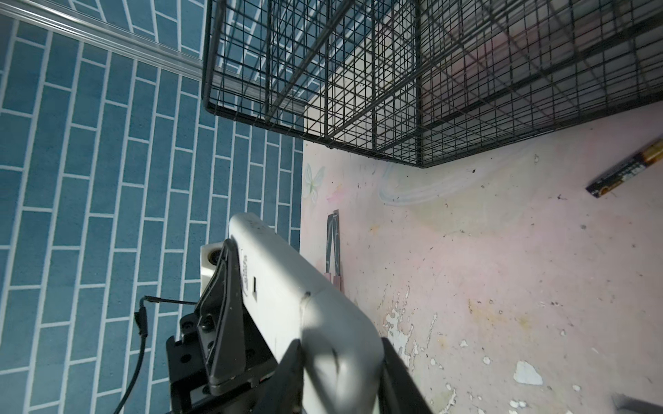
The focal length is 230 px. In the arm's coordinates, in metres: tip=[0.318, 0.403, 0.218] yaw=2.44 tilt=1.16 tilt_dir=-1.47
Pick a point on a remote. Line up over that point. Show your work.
Remote: pixel (287, 297)
Going straight down, the gripper lands at: (539, 308)
Gap right in the picture ≈ -0.009 m
Gap up in the picture ≈ 0.019 m
Picture right, in the arm's axes = (cos(yaw), sin(yaw)) = (cos(2.44), sin(2.44)) = (-0.764, 0.645)
Picture up, in the arm's axes = (-sin(yaw), cos(yaw)) = (-0.645, -0.764)
Move = gap right * picture right + gap up * picture up = -0.009 * (-0.764, 0.645) + 0.019 * (-0.645, -0.764) = (-0.005, -0.020) m
Goal = tip + move = (0.318, 0.403) + (-0.005, -0.020) = (0.313, 0.383) m
Distance to move = sqrt((-0.005)^2 + (-0.020)^2) = 0.021 m
Lined up already (within 0.02 m)? 0.021 >= 0.02, so no
